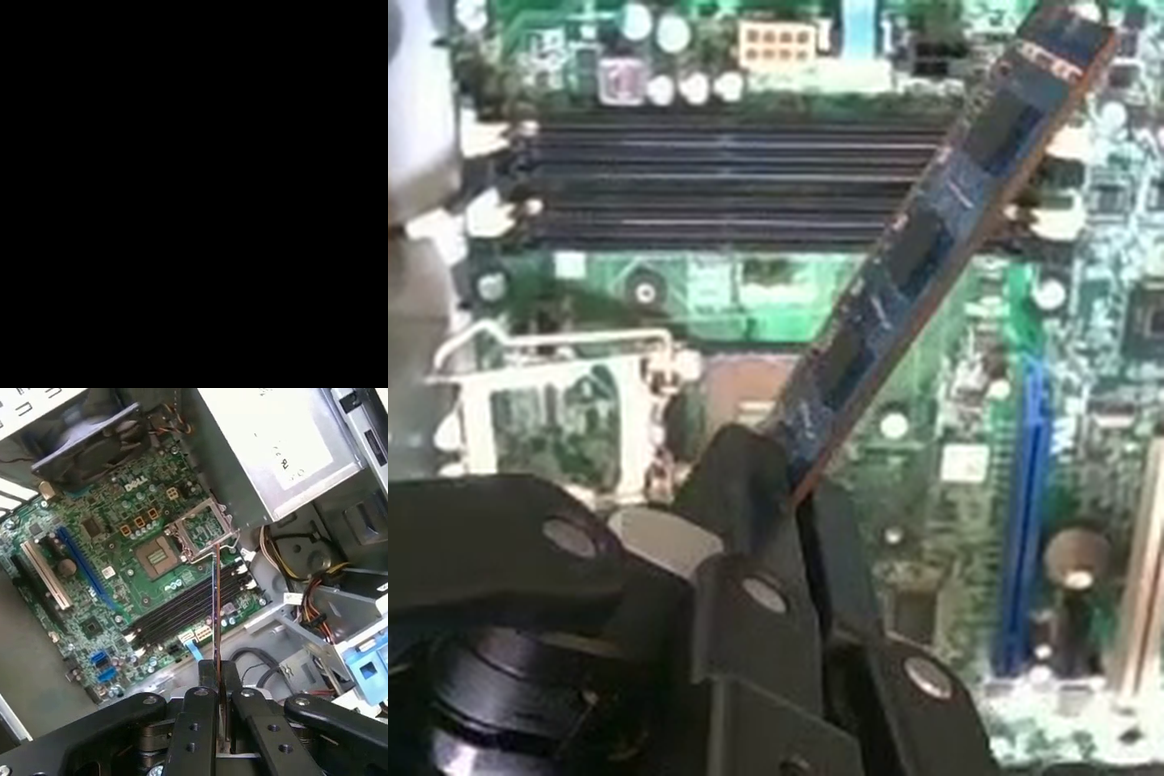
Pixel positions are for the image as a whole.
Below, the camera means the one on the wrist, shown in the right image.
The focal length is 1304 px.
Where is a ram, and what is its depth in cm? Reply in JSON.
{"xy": [942, 241], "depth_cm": 14.2}
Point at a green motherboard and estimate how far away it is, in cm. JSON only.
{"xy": [1122, 324], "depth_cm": 37.0}
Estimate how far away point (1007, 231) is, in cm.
35.0
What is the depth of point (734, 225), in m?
0.35
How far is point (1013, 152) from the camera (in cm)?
13.6
